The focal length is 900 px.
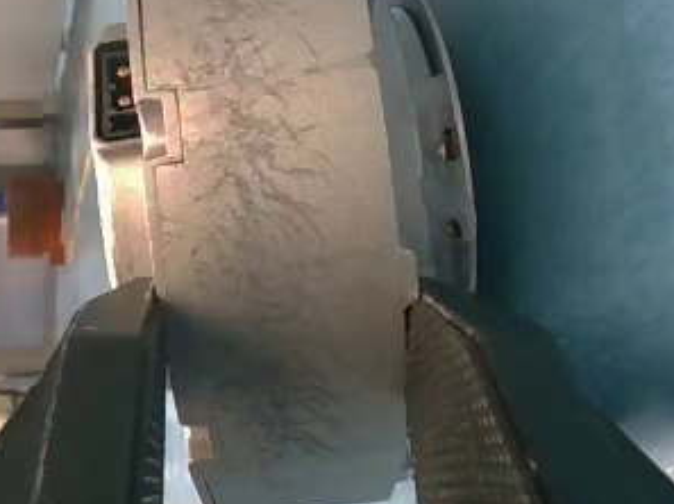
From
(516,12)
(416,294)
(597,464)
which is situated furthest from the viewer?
(516,12)

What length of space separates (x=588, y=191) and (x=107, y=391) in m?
0.066

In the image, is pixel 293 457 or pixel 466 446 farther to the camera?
pixel 293 457

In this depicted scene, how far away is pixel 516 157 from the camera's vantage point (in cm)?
12.7

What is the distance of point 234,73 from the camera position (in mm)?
96

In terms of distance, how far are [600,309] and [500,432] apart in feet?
0.145

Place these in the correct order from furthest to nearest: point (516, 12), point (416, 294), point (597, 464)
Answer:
point (516, 12)
point (416, 294)
point (597, 464)

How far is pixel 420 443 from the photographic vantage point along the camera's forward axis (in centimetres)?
9.4

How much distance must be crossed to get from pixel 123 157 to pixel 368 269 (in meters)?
0.031

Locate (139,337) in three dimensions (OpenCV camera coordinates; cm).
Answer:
(-1.8, 0.8, 8.1)

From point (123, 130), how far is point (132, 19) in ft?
0.043

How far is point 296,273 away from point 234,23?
0.029 m

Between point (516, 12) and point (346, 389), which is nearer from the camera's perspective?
point (346, 389)

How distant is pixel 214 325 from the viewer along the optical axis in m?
0.094

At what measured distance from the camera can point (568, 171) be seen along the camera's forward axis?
0.117 meters

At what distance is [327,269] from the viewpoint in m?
0.094

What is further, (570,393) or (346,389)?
(346,389)

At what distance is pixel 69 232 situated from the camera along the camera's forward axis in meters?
0.862

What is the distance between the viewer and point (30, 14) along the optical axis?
835mm

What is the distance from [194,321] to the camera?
93mm

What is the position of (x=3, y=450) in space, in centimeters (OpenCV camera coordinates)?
(-2.6, 1.6, 6.8)

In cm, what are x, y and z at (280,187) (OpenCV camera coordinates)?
(-0.6, -0.7, 9.4)
